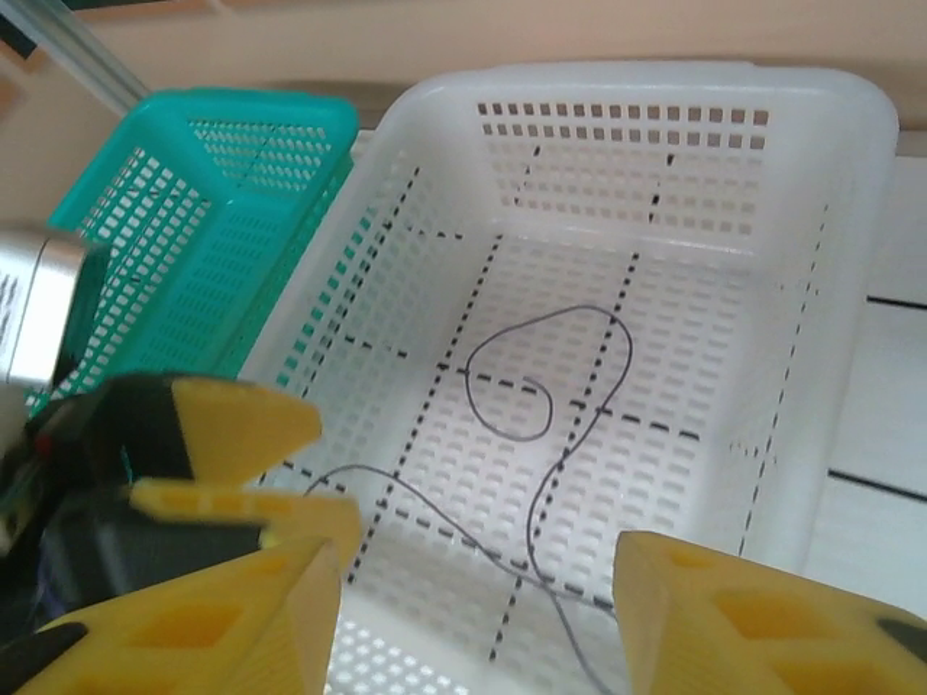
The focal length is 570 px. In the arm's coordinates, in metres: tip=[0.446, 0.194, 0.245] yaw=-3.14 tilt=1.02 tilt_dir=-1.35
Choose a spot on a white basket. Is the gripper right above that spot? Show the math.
White basket: pixel (693, 199)
Going straight down, the gripper lands at: (634, 636)
Offset right in the picture ~ 0.073 m
Offset up in the picture ~ 0.227 m
Picture right, in the arm's axes = (cos(yaw), sin(yaw)) = (cos(-3.14), sin(-3.14)) = (-1.000, -0.002)
Picture up, in the arm's axes = (-sin(yaw), cos(yaw)) = (0.002, -1.000)
Move = offset right * picture right + offset up * picture up = 0.073 * (-1.000, -0.002) + 0.227 * (0.002, -1.000) = (-0.073, -0.227) m
Target = tip + move = (0.446, 0.194) + (-0.073, -0.227) = (0.373, -0.033) m
Distance to move = sqrt((-0.073)**2 + (-0.227)**2) = 0.238 m
Lined up (within 0.02 m)? 0.238 >= 0.02, so no
